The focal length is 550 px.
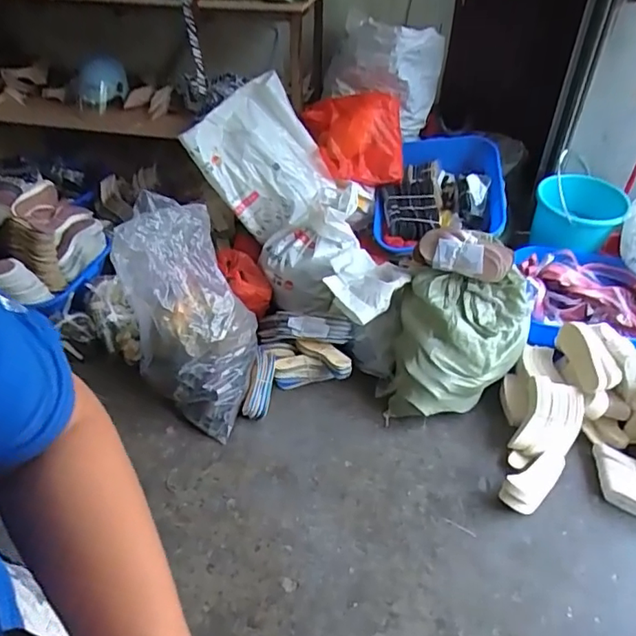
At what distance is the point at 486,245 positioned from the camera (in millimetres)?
1612

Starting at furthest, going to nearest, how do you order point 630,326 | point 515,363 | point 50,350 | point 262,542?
point 630,326 → point 515,363 → point 262,542 → point 50,350

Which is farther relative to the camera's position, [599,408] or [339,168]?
[339,168]

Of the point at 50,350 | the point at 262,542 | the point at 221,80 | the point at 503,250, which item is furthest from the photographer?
the point at 221,80

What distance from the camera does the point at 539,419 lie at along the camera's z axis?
1647 mm

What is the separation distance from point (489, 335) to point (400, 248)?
68.0 cm

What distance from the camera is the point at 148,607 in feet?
1.035

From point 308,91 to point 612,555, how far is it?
2.196 metres

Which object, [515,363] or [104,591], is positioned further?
[515,363]

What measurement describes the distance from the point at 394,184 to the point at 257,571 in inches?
60.66

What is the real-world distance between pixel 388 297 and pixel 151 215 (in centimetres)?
73.5

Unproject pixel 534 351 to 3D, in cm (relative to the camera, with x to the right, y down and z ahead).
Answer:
(74.3, 11.5, 187.5)

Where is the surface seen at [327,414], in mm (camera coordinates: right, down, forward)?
(33, 316, 1786)

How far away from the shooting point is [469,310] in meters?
1.650

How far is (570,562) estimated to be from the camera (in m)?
1.408

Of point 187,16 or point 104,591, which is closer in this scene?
point 104,591

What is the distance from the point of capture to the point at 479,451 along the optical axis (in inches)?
66.16

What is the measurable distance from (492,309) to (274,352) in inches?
28.88

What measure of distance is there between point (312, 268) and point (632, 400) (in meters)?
1.103

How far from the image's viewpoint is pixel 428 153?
2.577 meters

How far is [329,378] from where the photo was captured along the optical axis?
72.86 inches

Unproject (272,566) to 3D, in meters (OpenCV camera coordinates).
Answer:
(-0.114, 0.621, 1.364)

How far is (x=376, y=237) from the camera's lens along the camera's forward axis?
2.370 metres
